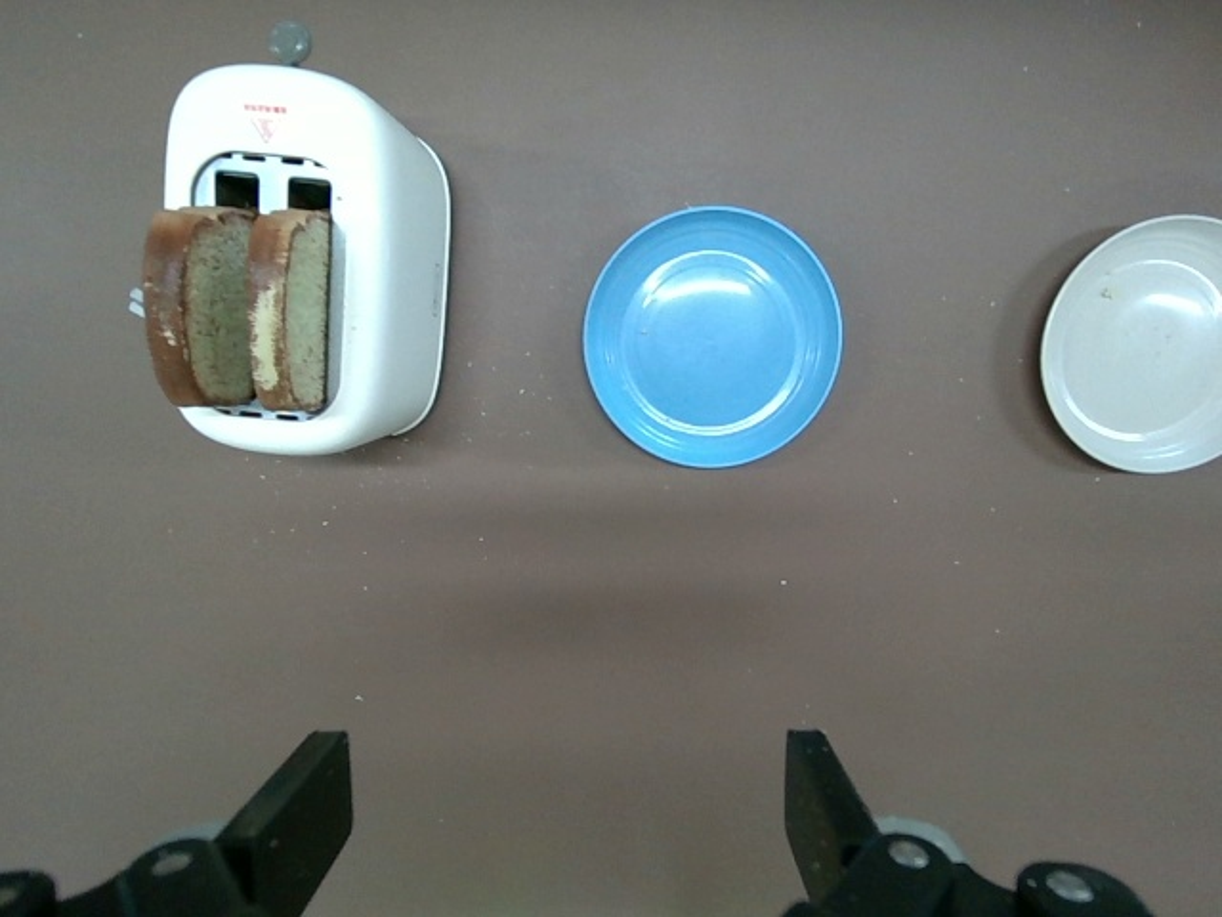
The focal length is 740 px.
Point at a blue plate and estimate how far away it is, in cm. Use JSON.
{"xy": [715, 333], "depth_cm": 58.3}
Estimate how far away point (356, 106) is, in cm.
41.4
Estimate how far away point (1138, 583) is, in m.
0.62
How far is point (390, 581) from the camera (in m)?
0.62
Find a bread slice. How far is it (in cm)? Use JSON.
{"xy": [197, 333], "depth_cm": 37.3}
